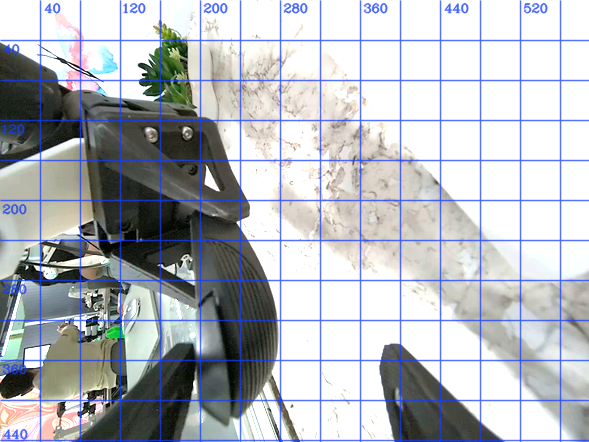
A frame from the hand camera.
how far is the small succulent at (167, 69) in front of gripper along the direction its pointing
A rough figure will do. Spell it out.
three hundred thirty millimetres

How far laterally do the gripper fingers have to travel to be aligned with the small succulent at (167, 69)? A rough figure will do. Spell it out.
left by one hundred sixty-one millimetres

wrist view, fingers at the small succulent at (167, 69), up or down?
up

